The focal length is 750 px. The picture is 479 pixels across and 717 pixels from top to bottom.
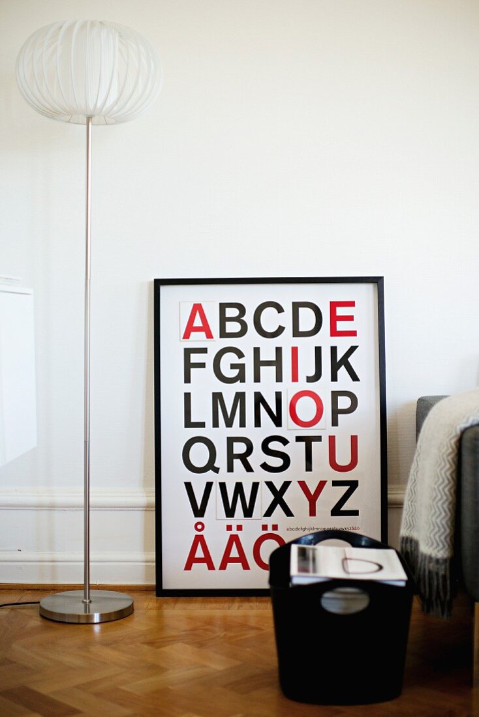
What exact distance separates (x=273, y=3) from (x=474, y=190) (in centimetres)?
94

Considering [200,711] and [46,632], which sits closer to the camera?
[200,711]

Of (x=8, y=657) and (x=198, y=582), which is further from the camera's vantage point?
(x=198, y=582)

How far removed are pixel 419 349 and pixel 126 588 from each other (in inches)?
51.2

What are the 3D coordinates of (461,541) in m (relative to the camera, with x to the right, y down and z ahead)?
(0.52, 0.43, 1.76)

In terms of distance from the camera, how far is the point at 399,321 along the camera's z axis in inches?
101

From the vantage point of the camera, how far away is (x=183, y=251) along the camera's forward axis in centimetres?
257

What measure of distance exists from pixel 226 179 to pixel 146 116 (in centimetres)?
35

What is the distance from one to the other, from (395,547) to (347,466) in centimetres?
33

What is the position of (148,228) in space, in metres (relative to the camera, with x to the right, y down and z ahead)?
(-0.31, -0.45, 2.57)

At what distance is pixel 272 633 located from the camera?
7.02 feet

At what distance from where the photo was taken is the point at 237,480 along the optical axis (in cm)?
253

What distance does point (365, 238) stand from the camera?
8.38ft

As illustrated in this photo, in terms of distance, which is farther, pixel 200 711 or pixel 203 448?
pixel 203 448

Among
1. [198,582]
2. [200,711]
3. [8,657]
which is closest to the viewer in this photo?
[200,711]

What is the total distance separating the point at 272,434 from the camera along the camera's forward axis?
2.54 metres

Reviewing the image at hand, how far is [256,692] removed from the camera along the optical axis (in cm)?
176

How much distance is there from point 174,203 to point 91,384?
2.26 ft

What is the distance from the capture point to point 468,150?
2.54 meters

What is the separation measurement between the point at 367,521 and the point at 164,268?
1.11 m

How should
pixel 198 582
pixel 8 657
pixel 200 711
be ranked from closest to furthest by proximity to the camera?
pixel 200 711
pixel 8 657
pixel 198 582

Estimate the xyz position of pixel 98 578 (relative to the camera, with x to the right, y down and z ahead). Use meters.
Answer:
(-0.49, 0.76, 2.58)

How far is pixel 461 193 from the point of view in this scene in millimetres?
2551
